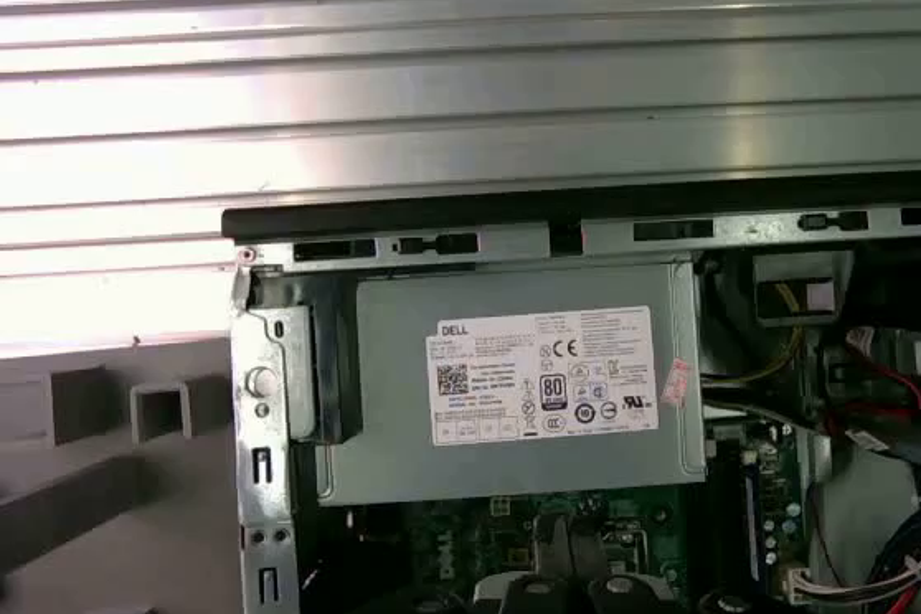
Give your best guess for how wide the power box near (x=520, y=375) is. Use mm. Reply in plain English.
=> Side to side, the width of the power box near (x=520, y=375) is about 76 mm.
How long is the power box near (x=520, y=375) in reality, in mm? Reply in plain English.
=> The true length of the power box near (x=520, y=375), not its pixel size, is 114 mm.
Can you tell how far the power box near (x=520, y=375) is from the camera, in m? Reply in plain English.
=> The power box near (x=520, y=375) lies at roughly 0.22 m from the camera.
